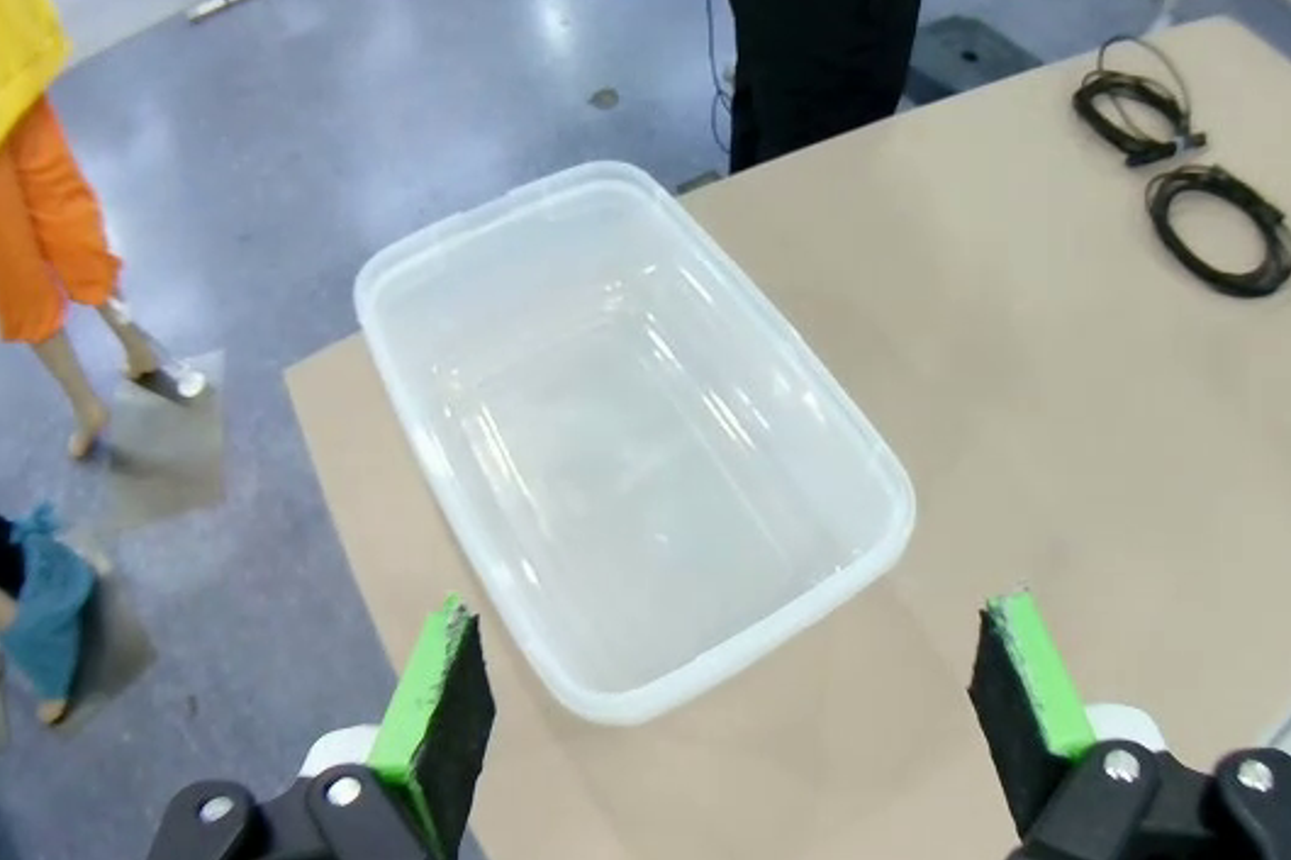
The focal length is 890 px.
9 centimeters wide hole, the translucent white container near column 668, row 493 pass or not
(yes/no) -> No
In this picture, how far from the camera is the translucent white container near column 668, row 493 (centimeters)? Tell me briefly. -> Close to 56.3 centimeters.
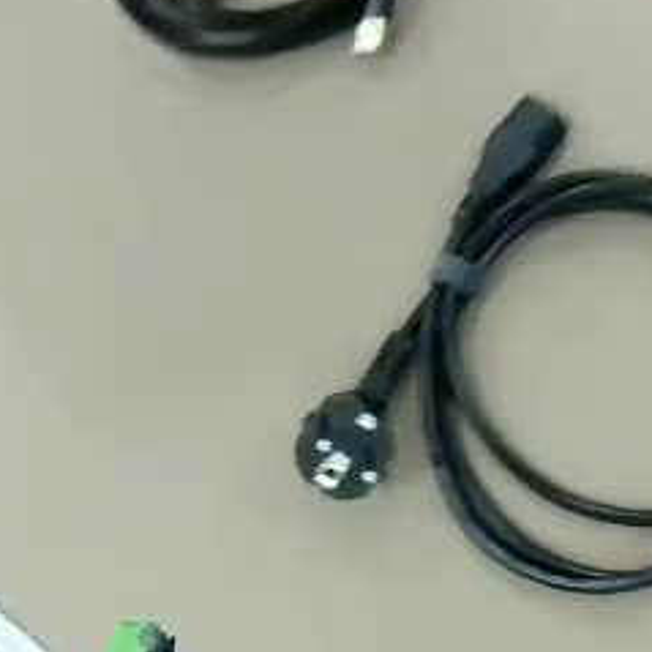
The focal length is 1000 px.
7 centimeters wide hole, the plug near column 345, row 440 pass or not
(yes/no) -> Yes
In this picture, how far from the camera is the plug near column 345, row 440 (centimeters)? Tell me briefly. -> Close to 34.9 centimeters.
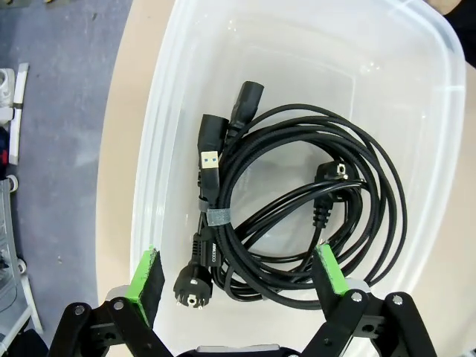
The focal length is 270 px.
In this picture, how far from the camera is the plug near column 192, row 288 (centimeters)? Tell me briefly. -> Close to 22.6 centimeters.
